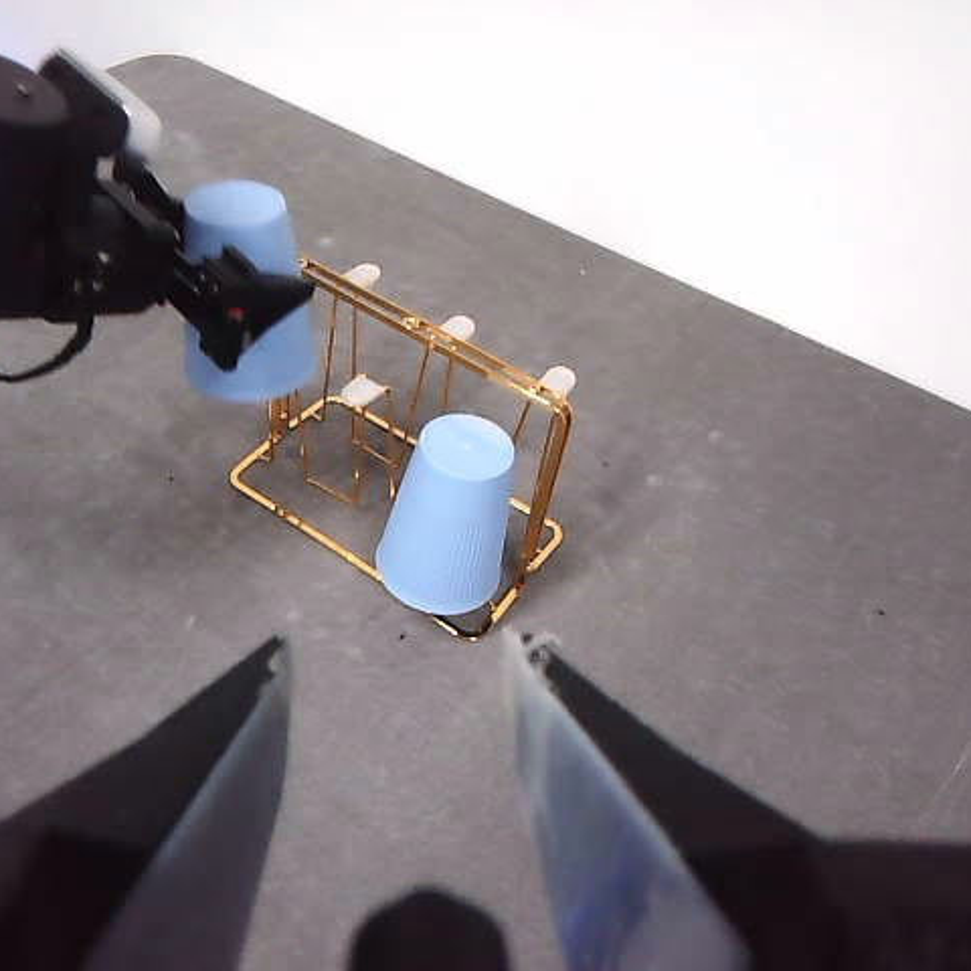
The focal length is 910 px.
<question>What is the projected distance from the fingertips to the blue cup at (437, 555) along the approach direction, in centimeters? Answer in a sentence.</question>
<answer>Moving straight along its axis, the tool tip reaches the level of the blue cup at (437, 555) after 36.9 centimeters.</answer>
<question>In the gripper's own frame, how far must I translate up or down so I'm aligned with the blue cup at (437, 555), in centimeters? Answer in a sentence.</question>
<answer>The up/down move of the end effector in its own frame that lines it up with the blue cup at (437, 555) is 16.2 centimeters down.</answer>
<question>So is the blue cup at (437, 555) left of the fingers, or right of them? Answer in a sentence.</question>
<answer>To reach the blue cup at (437, 555), the hand has to go right.</answer>
